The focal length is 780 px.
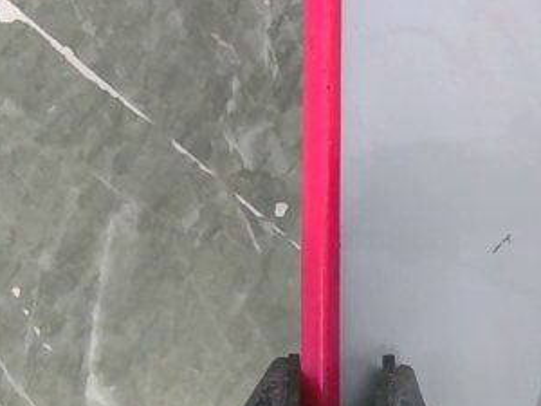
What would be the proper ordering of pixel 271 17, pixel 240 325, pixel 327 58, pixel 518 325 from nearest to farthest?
pixel 327 58 < pixel 518 325 < pixel 240 325 < pixel 271 17

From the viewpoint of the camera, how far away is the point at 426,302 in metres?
0.160

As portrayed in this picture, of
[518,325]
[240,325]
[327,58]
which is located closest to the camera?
[327,58]

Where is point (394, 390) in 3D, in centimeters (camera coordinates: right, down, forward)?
(1.9, 2.9, 11.8)

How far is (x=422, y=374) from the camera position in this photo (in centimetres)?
15.4

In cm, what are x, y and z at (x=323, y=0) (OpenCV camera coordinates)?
(1.1, -3.7, 14.9)

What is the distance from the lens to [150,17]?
403mm

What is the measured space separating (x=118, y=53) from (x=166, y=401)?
16.9 centimetres

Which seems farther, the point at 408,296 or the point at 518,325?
the point at 518,325

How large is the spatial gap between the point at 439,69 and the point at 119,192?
0.777 ft

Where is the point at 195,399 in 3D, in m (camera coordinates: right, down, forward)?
(-0.034, 0.092, 0.364)

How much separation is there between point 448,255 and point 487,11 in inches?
2.67

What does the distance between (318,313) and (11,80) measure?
30.2cm

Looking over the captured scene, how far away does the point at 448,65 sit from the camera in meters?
0.178

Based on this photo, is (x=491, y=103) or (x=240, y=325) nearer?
(x=491, y=103)

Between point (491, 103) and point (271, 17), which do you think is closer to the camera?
point (491, 103)

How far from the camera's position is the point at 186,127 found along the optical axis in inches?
15.41

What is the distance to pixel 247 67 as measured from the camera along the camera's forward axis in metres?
0.397

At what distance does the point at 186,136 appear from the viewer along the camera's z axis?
390 millimetres

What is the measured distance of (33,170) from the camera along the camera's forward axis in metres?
0.388

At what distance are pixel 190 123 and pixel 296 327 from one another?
0.364ft

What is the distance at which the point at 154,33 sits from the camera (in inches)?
15.80

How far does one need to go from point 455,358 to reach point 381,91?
0.059 m
